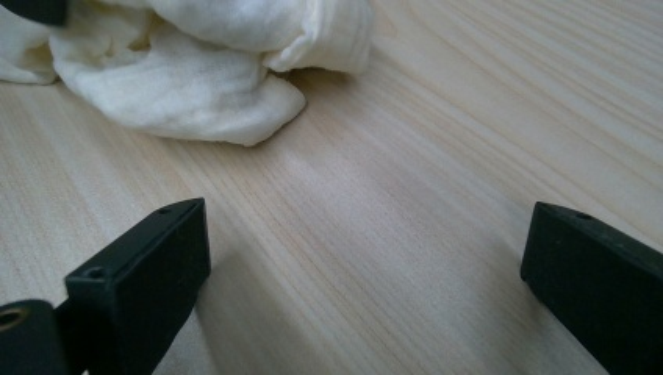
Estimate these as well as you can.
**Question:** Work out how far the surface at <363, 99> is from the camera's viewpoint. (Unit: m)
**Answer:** 0.128 m

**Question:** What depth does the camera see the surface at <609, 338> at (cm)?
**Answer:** 6.2 cm

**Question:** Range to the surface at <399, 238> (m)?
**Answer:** 0.103 m

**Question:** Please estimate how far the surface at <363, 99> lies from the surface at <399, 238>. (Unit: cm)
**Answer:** 5.6 cm

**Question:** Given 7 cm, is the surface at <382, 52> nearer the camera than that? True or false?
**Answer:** False

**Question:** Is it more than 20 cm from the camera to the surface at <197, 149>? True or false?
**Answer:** False

